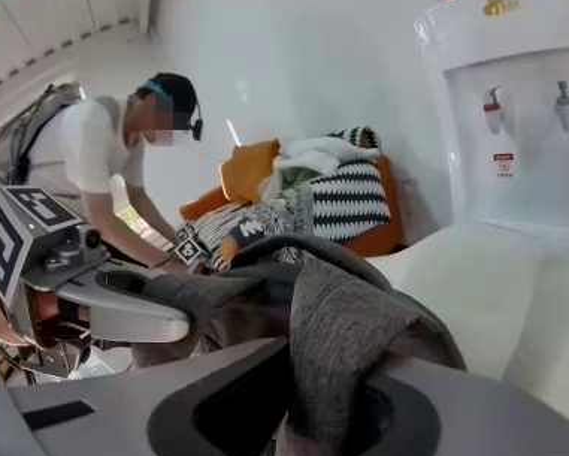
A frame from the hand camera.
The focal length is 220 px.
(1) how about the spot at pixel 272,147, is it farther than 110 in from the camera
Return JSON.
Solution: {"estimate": false}
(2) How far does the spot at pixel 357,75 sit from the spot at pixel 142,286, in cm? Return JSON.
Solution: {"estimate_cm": 86}
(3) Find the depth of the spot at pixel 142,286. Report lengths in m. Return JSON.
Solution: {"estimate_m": 0.19}
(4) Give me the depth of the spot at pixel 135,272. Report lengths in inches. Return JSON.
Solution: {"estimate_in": 8}
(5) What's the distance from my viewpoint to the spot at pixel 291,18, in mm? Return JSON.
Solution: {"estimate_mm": 737}
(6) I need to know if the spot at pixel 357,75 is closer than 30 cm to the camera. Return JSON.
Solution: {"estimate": false}
